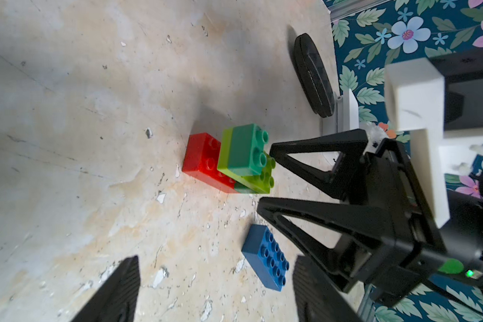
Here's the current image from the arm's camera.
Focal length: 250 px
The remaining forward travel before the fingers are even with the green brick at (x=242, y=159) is 87 mm.
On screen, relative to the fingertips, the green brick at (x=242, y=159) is higher.
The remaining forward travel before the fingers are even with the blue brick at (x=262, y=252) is 106 mm.
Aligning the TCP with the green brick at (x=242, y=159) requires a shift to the right.
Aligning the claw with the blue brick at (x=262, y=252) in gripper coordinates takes 40 mm to the right and 128 mm down.
